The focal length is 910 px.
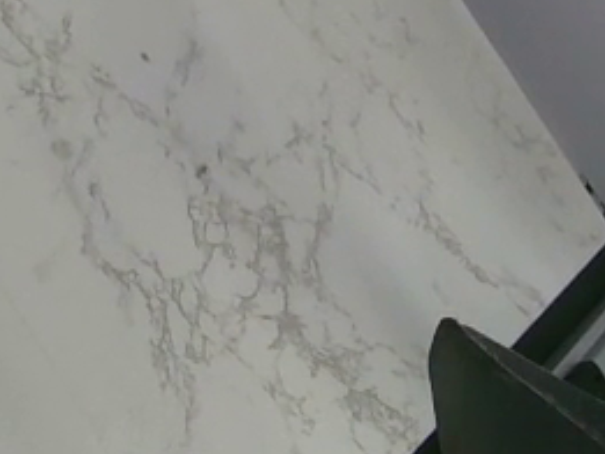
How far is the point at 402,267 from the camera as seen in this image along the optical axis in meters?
0.66

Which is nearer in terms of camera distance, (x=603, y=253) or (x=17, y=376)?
(x=17, y=376)

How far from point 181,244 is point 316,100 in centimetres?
17.4

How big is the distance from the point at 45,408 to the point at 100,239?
0.345 feet

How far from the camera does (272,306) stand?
0.58m

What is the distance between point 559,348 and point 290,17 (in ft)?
1.08

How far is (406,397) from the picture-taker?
2.031 feet

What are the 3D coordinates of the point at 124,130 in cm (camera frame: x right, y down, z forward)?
(-11.1, -6.0, 55.4)

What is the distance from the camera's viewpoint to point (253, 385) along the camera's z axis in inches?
21.51

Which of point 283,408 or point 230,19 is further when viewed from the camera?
point 230,19

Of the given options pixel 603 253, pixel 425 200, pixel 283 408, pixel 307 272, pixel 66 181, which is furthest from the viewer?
pixel 603 253

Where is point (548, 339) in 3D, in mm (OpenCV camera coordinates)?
(186, 87, 730)

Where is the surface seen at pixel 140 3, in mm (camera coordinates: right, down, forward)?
(-109, -149, 598)

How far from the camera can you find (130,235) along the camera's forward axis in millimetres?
530

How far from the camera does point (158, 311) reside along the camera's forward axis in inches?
20.66

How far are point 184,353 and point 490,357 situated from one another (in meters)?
0.41

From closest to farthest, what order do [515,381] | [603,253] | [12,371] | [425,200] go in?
1. [515,381]
2. [12,371]
3. [425,200]
4. [603,253]

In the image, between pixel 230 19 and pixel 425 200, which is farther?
pixel 425 200

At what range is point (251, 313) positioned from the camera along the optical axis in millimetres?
565

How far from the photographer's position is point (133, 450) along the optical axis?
48.4 cm

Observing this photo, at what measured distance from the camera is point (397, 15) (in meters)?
0.76

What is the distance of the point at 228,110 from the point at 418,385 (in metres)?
0.23

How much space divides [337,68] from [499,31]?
0.752 ft
